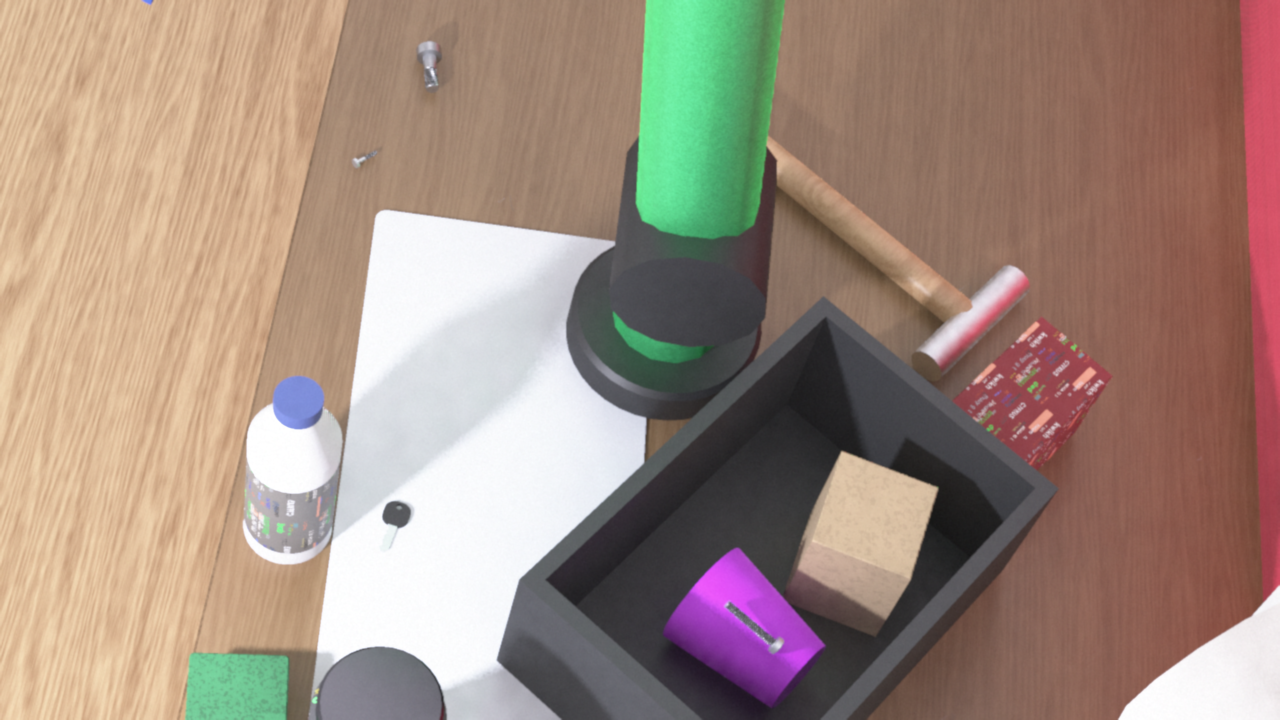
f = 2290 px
Input: Measure how far the box seen at (x=860, y=544) and the key seen at (x=393, y=521) are from each other.
a) 0.6 ft
b) 1.0 ft
Output: b
Input: Depth estimate for the key seen at (x=393, y=521), please.
a) 11.0 ft
b) 5.0 ft
c) 16.4 ft
d) 7.4 ft
Output: b
Input: Tell me the distance from the viewpoint to the cup seen at (x=737, y=641).
a) 2.4 ft
b) 17.9 ft
c) 9.2 ft
d) 4.7 ft
Output: d
Input: What's the z-distance of the bolt seen at (x=430, y=61) from the camera?
a) 11.4 ft
b) 5.6 ft
Output: b
Input: is the spot at pixel (x=261, y=686) more distant from the lens than the spot at pixel (x=1089, y=436)
a) Yes
b) No
Output: b
